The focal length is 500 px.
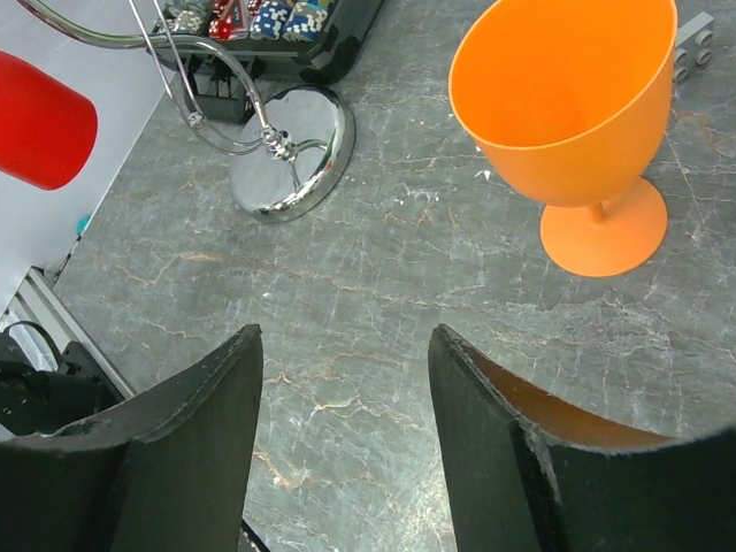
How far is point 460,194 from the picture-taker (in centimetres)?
38.7

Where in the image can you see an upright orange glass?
(567, 104)

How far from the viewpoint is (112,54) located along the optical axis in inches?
27.15

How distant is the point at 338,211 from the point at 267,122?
0.11 metres

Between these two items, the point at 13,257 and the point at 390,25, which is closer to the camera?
the point at 390,25

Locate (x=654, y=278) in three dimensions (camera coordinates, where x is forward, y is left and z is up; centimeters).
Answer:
(30.1, -17.1, -0.2)

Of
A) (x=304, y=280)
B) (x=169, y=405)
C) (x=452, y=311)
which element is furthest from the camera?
(x=304, y=280)

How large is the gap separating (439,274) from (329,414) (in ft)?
0.45

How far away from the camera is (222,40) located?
1.776 ft

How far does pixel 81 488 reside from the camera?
0.05m

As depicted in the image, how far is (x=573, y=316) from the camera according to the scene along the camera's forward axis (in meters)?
0.32

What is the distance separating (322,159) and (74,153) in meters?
0.20

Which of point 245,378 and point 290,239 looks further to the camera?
point 290,239

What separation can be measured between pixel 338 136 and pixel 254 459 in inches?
11.42

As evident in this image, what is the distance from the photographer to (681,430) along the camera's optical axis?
27.0 cm

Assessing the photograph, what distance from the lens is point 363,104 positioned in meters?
0.47

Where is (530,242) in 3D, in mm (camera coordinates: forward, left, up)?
(347, -112, 23)

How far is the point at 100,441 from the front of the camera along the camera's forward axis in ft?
0.21
